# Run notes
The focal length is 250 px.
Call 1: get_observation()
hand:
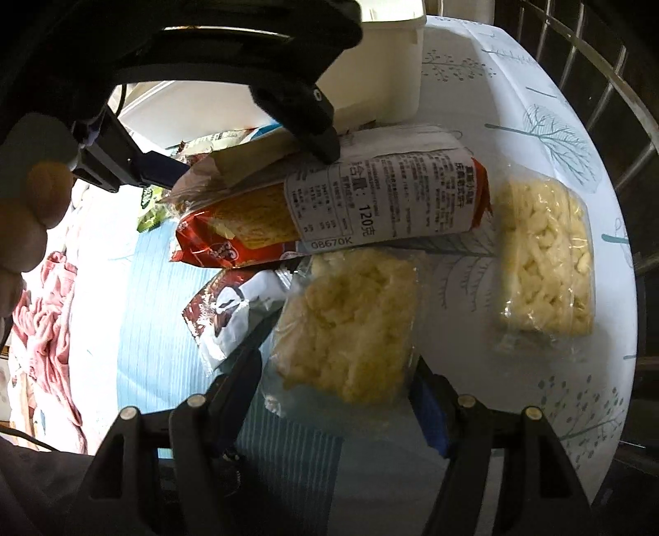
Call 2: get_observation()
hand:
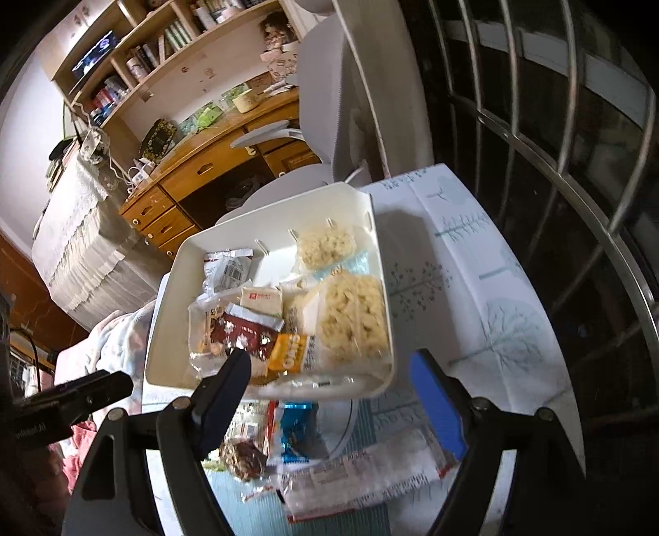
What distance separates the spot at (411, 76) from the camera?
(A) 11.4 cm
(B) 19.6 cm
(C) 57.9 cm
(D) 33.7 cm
(D)
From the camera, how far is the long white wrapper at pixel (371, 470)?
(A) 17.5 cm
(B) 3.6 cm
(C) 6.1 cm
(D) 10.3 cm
(A)
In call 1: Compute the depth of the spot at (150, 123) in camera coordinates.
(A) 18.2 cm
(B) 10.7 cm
(A)
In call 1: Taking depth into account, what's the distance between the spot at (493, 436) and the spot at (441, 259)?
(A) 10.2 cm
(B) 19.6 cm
(A)
